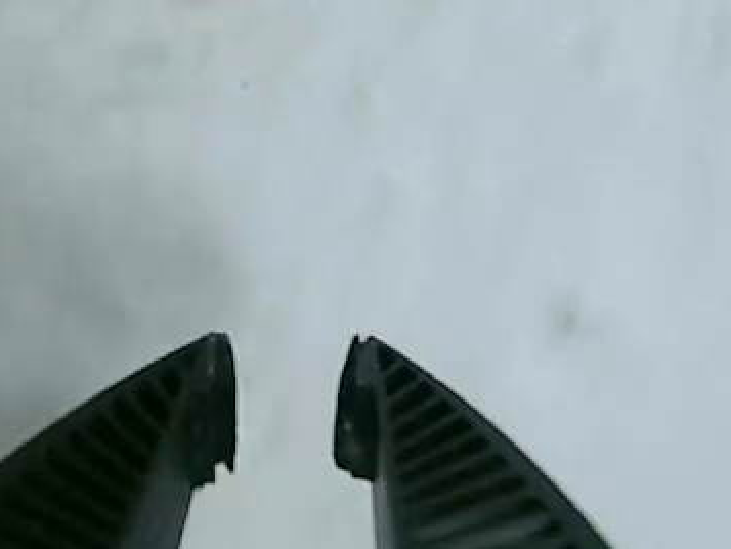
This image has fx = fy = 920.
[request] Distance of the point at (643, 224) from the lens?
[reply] 21 cm.
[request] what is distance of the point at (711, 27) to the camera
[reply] 21 cm.
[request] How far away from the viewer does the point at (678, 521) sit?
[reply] 22 cm.
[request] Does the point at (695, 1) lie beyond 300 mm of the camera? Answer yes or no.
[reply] No.
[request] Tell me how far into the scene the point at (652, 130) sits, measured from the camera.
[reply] 21 cm.
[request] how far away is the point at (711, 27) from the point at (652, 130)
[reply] 3 cm.
